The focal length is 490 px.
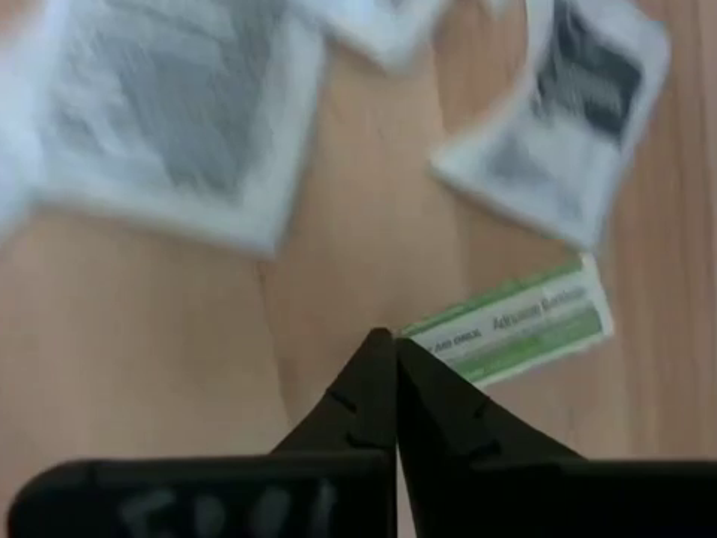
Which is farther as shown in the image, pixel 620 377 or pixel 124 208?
pixel 620 377

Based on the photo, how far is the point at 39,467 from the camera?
9.0cm

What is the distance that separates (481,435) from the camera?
0.064 m

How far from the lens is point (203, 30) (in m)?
0.087

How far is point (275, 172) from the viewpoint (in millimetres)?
95

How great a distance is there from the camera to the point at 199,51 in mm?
88

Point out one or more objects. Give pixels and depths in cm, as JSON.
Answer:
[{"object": "pale white-green strip", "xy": [514, 322], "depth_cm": 11.6}]

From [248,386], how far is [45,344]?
3.8cm

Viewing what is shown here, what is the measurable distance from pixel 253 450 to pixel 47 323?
0.155 ft

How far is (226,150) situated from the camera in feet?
0.300

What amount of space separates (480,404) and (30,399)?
0.081 metres

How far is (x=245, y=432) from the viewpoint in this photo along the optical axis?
101 millimetres

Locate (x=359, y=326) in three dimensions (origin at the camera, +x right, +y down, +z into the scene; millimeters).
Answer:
(0, 12, 105)

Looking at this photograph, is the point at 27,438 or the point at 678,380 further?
the point at 678,380

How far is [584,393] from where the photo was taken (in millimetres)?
125

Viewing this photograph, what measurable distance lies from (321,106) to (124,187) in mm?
40

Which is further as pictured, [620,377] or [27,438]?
[620,377]

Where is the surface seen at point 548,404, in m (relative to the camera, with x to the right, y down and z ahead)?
(0.048, 0.034, 0.122)
